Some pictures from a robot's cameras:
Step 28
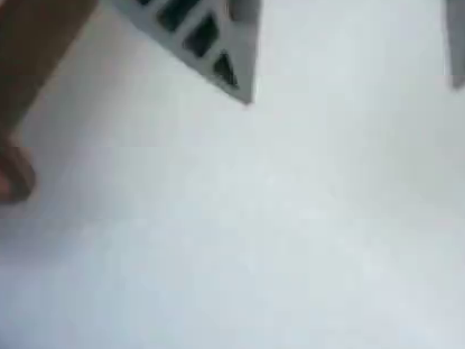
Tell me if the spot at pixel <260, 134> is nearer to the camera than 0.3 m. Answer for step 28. yes
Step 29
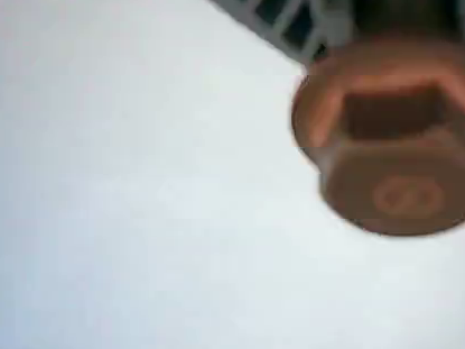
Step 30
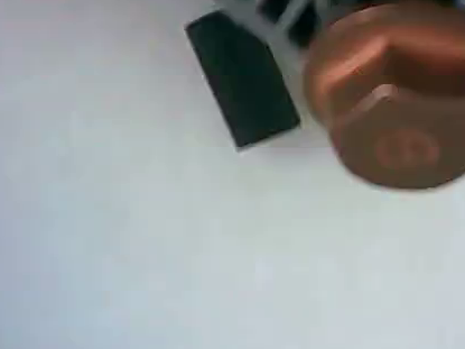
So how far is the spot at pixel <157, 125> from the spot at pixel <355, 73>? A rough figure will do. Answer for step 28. 0.06 m
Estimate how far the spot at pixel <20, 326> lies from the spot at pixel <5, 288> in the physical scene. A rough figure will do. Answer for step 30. 0.02 m
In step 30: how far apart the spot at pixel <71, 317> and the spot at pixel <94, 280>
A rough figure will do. 0.02 m
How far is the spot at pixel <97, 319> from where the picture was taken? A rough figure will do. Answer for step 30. 0.25 m
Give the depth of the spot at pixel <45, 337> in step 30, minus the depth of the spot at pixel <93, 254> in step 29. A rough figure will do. 0.07 m
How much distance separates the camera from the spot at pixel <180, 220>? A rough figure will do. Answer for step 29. 0.18 m
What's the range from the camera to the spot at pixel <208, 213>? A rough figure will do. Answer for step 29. 0.18 m
